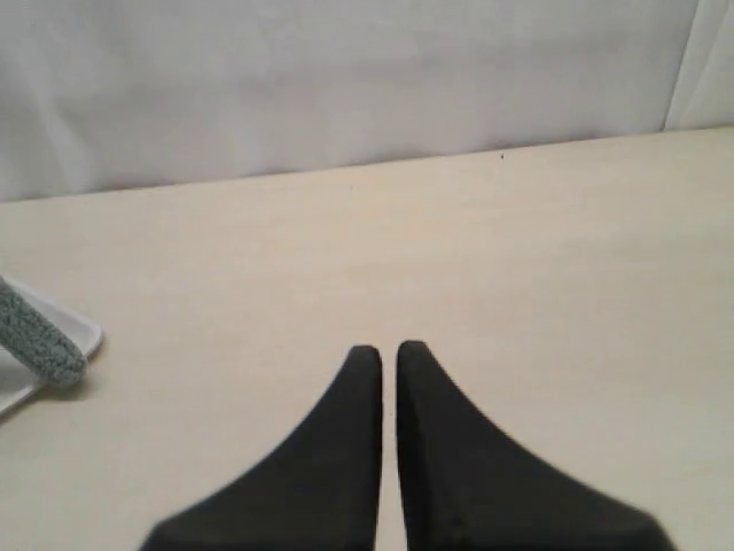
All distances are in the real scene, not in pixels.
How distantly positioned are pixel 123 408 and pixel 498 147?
523 millimetres

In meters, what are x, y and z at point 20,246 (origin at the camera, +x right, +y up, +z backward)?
(-0.368, 0.007, -0.608)

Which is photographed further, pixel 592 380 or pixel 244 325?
pixel 244 325

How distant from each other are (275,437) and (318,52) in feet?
1.483

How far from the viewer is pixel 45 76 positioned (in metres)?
0.655

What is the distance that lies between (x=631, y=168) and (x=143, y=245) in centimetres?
52.8

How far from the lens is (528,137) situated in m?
0.707

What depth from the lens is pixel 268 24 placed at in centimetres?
63.0

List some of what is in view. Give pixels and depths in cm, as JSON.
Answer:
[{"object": "green scarf", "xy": [40, 338], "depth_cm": 39.1}]

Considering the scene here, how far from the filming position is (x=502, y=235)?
1.737 ft

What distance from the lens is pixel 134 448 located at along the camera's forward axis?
356 mm

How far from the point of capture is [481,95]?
2.220ft

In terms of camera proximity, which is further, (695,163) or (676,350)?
(695,163)

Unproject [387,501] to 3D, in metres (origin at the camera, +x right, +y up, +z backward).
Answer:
(0.012, -0.135, -0.309)

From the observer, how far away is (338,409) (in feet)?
0.288

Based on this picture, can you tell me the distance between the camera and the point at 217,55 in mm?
647

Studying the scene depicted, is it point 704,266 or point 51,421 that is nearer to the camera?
point 51,421

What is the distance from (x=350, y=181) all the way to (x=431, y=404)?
59.3 cm
